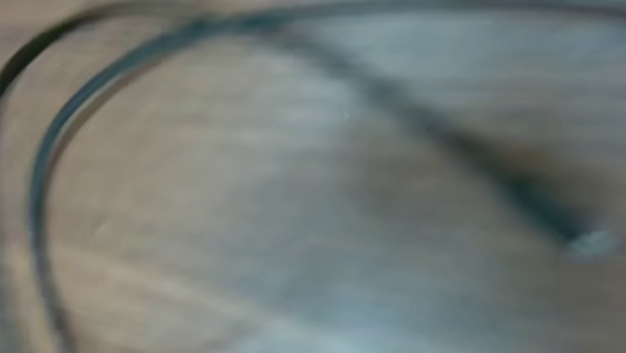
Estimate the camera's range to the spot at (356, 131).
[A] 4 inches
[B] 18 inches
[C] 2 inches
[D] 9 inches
D
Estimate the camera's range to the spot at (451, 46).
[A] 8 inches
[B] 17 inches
A
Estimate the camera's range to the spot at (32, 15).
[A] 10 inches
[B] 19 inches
A
